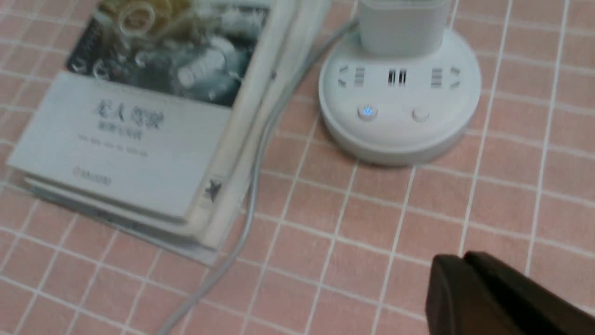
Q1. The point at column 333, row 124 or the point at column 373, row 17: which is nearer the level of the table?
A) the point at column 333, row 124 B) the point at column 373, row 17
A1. A)

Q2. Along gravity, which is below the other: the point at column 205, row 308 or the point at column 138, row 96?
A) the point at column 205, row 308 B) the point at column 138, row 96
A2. A)

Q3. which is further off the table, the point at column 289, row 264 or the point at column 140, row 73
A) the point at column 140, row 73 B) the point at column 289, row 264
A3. A)

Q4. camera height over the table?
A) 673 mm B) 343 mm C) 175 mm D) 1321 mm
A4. B)

